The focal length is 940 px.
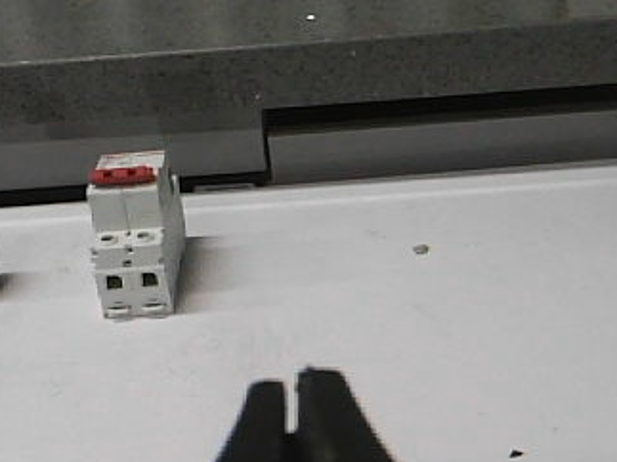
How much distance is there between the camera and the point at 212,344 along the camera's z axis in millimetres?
451

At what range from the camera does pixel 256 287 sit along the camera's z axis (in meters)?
0.494

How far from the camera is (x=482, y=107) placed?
1.919 ft

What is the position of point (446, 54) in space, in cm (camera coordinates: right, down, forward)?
(7.9, -10.1, 53.8)

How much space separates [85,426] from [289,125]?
25.1 cm

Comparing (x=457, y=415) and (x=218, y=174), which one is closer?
(x=457, y=415)

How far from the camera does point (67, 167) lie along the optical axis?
57.8 cm

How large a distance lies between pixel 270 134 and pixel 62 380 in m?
0.217

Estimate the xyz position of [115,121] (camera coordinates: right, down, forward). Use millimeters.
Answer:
(-117, -66, 564)

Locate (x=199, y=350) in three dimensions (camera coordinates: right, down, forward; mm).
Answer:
(-52, 57, 449)

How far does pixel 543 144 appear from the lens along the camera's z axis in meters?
0.587

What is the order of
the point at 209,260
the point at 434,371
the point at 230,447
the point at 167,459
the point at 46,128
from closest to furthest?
the point at 230,447, the point at 167,459, the point at 434,371, the point at 209,260, the point at 46,128

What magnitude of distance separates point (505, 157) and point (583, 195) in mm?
59

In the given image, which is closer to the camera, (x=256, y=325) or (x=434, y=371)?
(x=434, y=371)

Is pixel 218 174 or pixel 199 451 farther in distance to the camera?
pixel 218 174

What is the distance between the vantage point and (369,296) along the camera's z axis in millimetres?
477

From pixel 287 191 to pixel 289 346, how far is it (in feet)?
0.531

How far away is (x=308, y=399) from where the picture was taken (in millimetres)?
107

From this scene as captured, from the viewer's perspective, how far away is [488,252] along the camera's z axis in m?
0.505

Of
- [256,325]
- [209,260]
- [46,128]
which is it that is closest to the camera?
[256,325]

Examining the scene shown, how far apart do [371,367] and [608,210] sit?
0.193m

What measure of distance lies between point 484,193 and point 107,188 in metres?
0.230

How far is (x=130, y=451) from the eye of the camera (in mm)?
391
